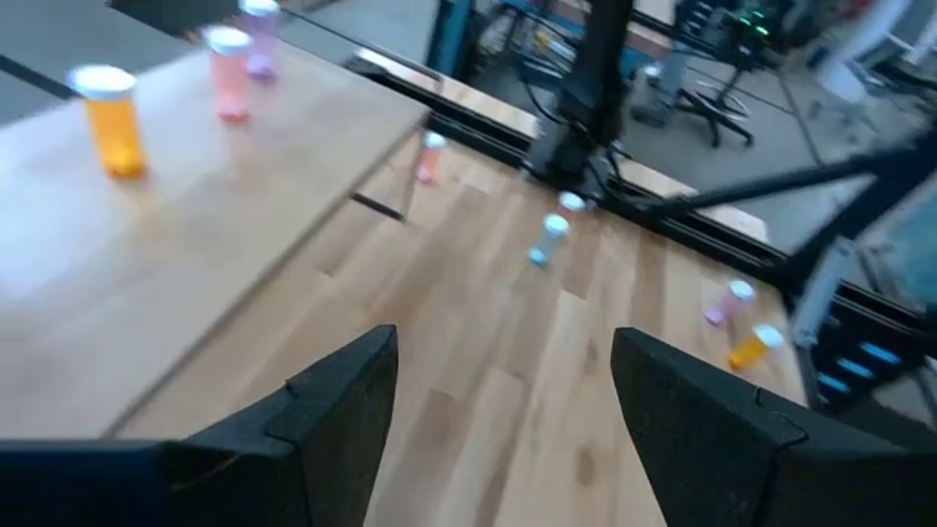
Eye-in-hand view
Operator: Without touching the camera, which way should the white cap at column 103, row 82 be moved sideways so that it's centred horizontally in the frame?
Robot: right
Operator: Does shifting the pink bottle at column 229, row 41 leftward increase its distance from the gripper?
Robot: yes
